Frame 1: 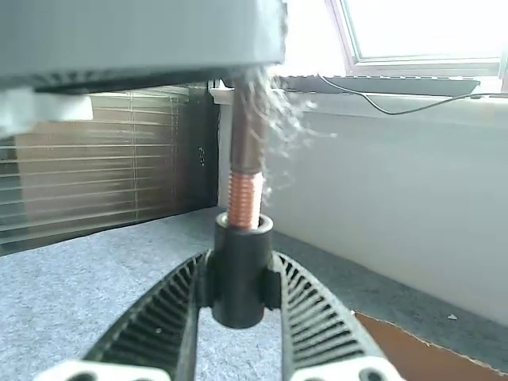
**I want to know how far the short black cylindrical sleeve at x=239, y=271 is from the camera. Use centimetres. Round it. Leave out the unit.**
11

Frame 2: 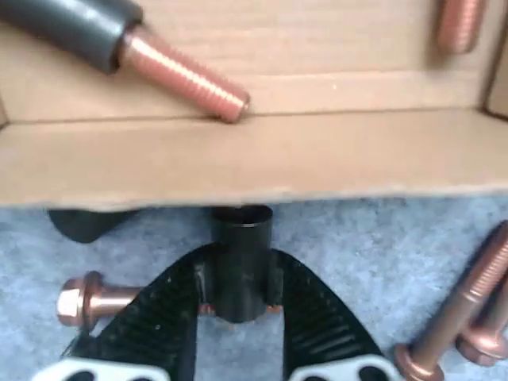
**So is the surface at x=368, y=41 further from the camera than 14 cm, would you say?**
no

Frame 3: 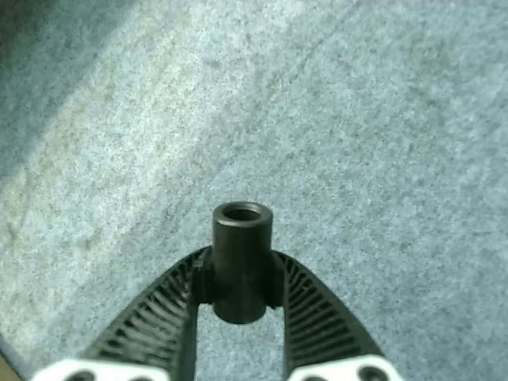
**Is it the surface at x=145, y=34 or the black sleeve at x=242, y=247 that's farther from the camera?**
surface at x=145, y=34

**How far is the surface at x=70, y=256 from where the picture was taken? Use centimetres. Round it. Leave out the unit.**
21

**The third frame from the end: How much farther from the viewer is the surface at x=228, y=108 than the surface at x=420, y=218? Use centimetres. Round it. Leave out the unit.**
29

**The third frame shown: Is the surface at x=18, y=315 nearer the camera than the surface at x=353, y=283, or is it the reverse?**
surface at x=353, y=283

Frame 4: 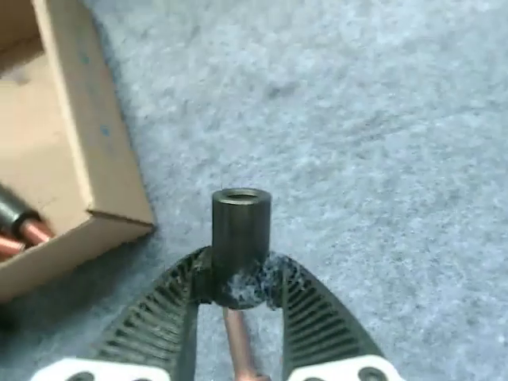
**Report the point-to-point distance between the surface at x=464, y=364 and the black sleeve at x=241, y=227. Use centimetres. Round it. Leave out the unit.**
12

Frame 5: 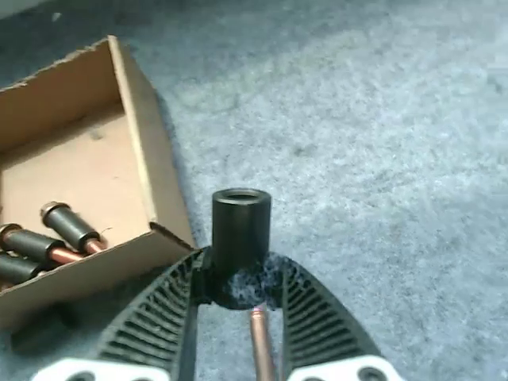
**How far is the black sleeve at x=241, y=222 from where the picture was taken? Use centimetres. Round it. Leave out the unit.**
11

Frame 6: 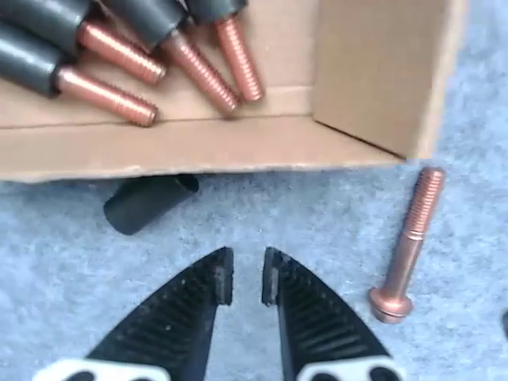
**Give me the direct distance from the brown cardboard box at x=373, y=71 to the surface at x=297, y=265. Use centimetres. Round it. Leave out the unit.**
6

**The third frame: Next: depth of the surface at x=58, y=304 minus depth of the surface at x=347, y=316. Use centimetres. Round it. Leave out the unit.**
12

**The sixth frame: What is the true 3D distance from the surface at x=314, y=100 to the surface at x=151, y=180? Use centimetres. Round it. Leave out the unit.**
7

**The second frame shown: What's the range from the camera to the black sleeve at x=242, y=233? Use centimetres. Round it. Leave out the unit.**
10

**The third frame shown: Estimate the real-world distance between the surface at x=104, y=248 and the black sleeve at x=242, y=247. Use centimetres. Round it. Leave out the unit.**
13

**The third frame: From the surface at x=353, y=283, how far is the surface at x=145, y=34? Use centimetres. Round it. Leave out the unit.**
20

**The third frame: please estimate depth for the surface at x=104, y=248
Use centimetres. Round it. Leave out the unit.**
21

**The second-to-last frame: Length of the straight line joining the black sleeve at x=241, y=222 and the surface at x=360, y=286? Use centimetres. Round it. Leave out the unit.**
12

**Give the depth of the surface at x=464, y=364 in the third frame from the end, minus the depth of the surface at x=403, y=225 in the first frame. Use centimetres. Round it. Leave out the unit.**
-36

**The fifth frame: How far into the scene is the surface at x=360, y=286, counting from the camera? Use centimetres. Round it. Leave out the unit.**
19

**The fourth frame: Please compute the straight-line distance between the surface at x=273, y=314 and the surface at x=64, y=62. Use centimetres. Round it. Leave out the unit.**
15

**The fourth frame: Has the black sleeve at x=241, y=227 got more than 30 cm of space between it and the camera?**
no

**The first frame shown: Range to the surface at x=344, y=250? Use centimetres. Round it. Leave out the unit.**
60

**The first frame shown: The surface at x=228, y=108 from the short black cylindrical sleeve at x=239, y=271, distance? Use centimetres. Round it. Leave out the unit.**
71

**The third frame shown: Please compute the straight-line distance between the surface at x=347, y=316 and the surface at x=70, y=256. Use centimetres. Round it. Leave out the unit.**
18

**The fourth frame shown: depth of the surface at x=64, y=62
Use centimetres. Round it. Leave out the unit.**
16

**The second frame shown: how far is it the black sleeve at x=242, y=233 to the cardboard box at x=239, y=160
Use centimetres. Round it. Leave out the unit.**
4

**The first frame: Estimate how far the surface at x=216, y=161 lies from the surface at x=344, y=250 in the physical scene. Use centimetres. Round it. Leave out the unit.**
39

